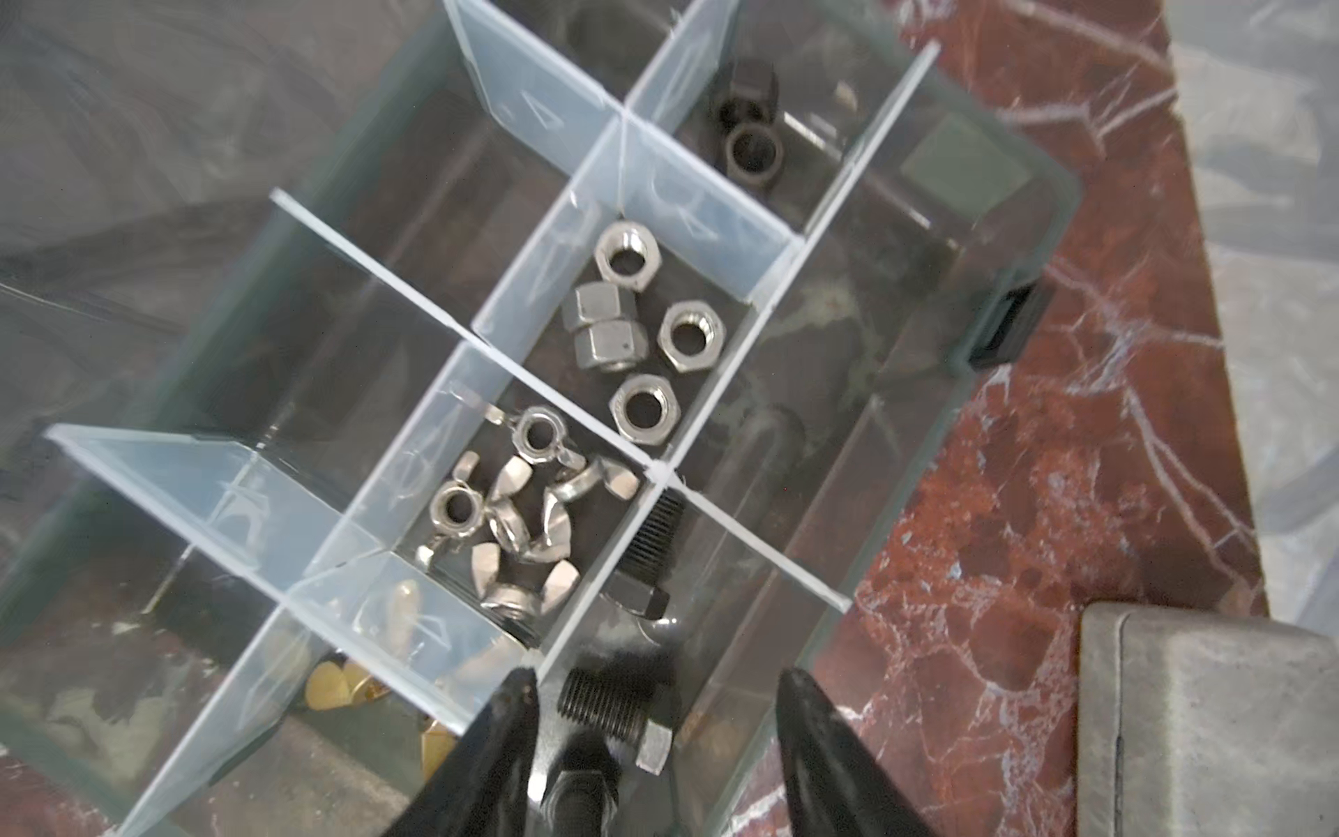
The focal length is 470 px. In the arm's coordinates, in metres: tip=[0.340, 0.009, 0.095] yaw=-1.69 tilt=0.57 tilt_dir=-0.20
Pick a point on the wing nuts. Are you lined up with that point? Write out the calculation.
Wing nuts: at (505, 528)
Where the gripper would land: (638, 604)
Offset right in the picture ≈ -0.046 m
Offset up in the picture ≈ 0.023 m
Picture right, in the arm's axes = (cos(yaw), sin(yaw)) = (cos(-1.69), sin(-1.69)) = (-0.119, -0.993)
Picture up, in the arm's axes = (-sin(yaw), cos(yaw)) = (0.993, -0.119)
Move = offset right · picture right + offset up · picture up = -0.046 · (-0.119, -0.993) + 0.023 · (0.993, -0.119) = (0.028, 0.043) m
Goal = tip + move = (0.340, 0.009) + (0.028, 0.043) = (0.368, 0.052) m
Distance to move = √(0.028² + 0.043²) = 0.051 m
Lined up (within 0.02 m)? 0.051 ≥ 0.02, so no
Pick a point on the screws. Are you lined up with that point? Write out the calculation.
Screws: at (617, 707)
Where the gripper would land: (638, 604)
Offset right in the picture ≈ -0.007 m
Offset up in the picture ≈ -0.036 m
Picture right, in the arm's axes = (cos(yaw), sin(yaw)) = (cos(-1.69), sin(-1.69)) = (-0.119, -0.993)
Picture up, in the arm's axes = (-sin(yaw), cos(yaw)) = (0.993, -0.119)
Move = offset right · picture right + offset up · picture up = -0.007 · (-0.119, -0.993) + (-0.036) · (0.993, -0.119) = (-0.035, 0.011) m
Goal = tip + move = (0.340, 0.009) + (-0.035, 0.011) = (0.305, 0.020) m
Distance to move = √((-0.035)² + 0.011²) = 0.037 m
Lined up (within 0.02 m)? 0.037 ≥ 0.02, so no
